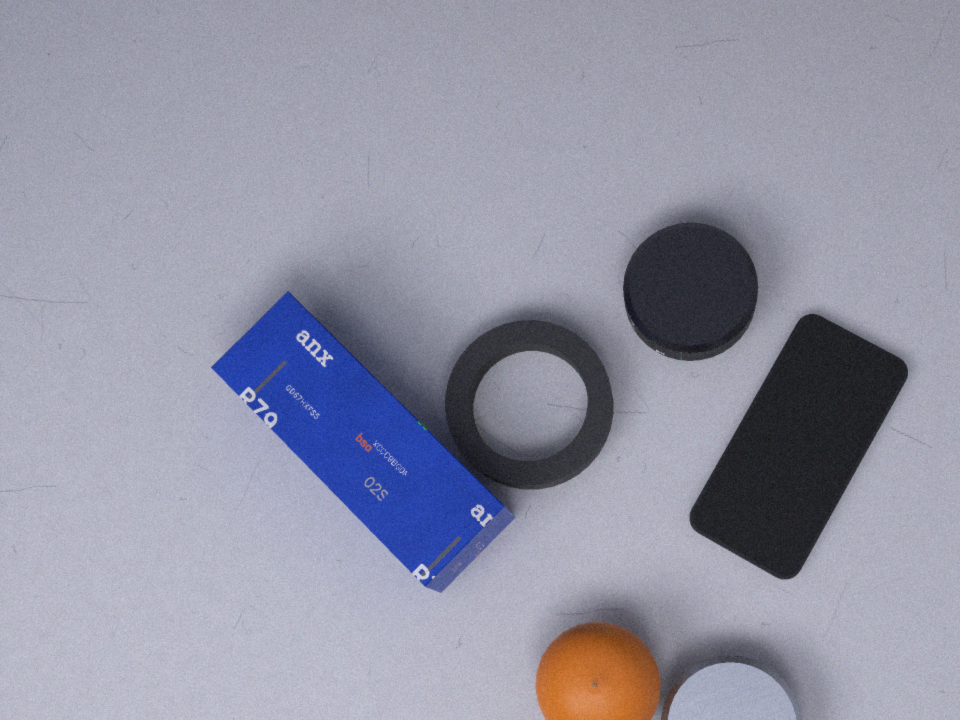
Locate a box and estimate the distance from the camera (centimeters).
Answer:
[363, 444], 101.5 centimeters

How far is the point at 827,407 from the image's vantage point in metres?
1.047

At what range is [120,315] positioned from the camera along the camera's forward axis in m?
1.124

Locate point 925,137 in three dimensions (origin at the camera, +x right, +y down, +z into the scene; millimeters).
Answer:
(291, -145, 1081)

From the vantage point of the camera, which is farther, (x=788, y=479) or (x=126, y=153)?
(x=126, y=153)

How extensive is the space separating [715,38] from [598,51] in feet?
0.258

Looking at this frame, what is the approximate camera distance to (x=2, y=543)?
43.43 inches

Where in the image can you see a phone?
(798, 446)

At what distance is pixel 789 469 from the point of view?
3.420 ft

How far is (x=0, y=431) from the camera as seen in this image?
3.669 feet

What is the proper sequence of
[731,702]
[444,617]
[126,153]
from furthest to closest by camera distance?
[126,153]
[444,617]
[731,702]

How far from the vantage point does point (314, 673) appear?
106.2 cm

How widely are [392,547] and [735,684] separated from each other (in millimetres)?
222

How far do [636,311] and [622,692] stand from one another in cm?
23.9

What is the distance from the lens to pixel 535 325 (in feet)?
3.489

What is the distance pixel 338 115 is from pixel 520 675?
1.300 feet

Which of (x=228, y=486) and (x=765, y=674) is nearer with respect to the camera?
(x=765, y=674)

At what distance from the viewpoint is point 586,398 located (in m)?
1.075

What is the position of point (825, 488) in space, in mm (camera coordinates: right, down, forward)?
(217, 81, 1037)
